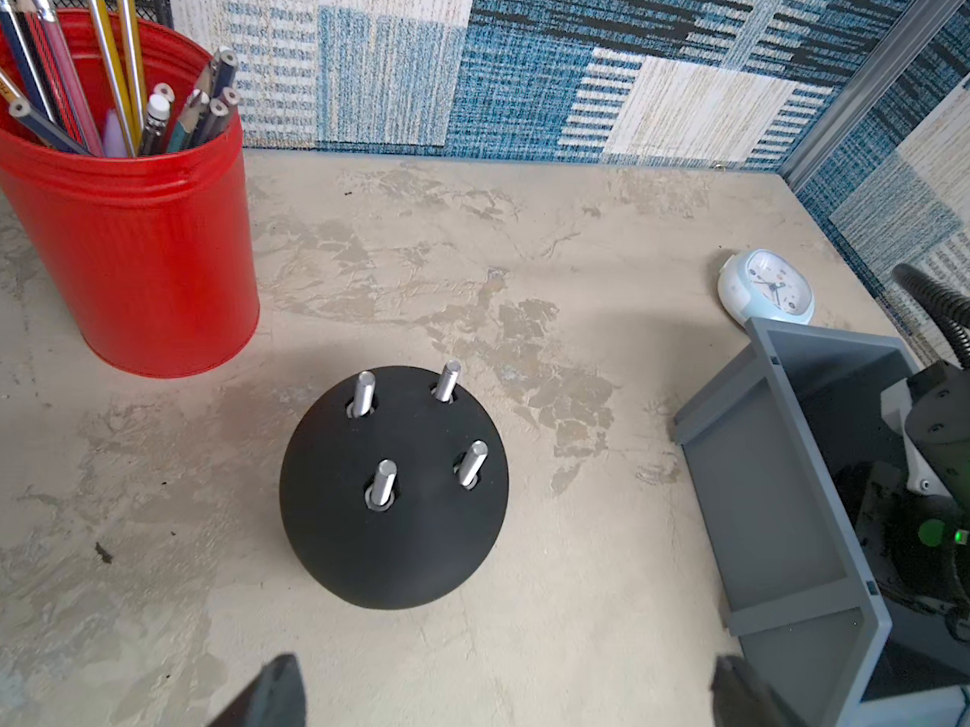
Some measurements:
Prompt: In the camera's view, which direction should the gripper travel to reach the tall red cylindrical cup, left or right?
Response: left

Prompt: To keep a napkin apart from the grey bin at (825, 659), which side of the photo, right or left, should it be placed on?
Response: left

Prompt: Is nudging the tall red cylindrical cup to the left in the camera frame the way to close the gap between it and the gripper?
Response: no

